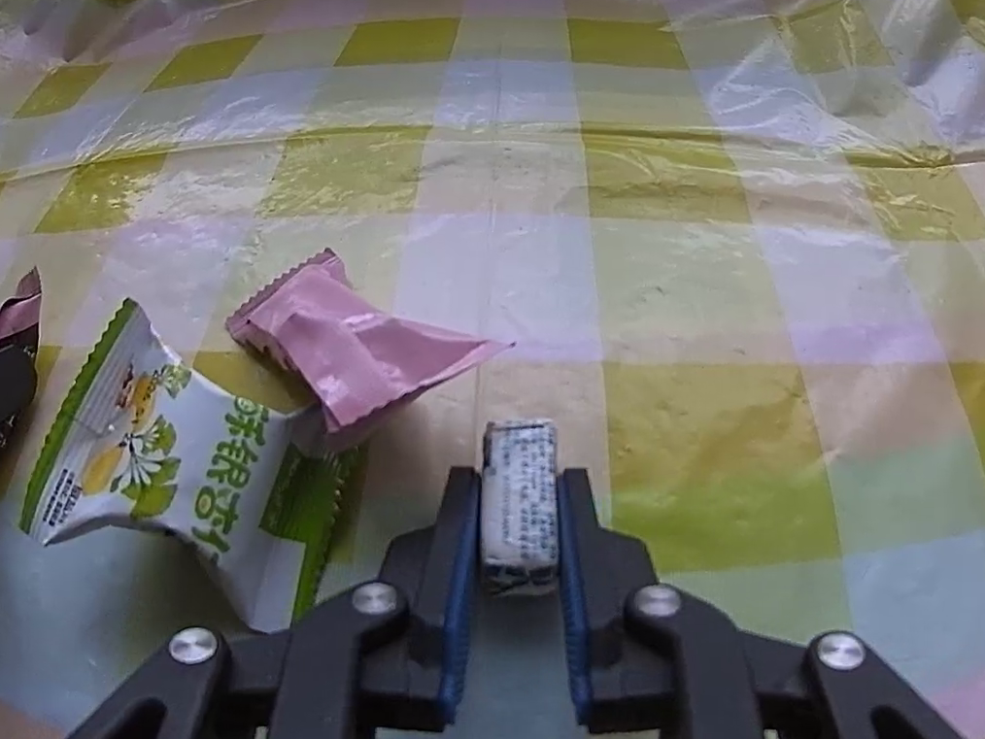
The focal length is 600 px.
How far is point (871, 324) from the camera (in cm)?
16.1
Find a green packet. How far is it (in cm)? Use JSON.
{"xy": [149, 443], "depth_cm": 10.0}
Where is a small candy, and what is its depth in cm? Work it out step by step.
Position in the image: (521, 448)
Endpoints: (517, 421), (520, 594)
Size in pixels = sqrt((520 - 517)^2 + (594 - 421)^2) = 173 px
Actual size: about 3.5 cm
Distance = focal length * actual size / size in pixels = 600 * 3.5 / 173 = 12.1 cm
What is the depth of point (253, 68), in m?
0.26
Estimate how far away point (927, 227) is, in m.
0.19
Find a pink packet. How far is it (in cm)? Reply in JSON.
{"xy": [364, 359], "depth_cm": 11.0}
